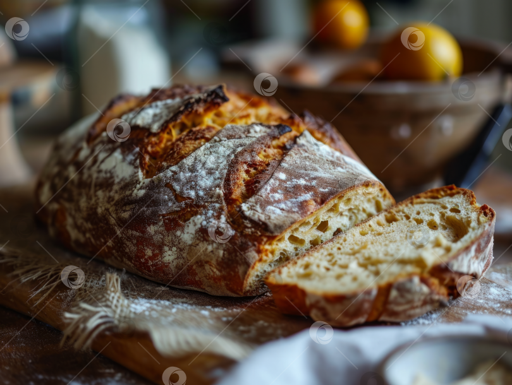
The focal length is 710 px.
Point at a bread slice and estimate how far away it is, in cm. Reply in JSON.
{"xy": [390, 261], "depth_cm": 41.9}
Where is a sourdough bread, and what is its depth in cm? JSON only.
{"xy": [203, 189], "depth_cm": 44.7}
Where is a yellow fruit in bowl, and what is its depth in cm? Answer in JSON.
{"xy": [421, 53], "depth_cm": 59.9}
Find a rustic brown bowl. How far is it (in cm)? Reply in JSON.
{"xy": [407, 115], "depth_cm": 58.8}
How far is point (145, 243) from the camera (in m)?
0.455
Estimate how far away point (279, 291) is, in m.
0.416
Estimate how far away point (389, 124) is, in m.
0.596
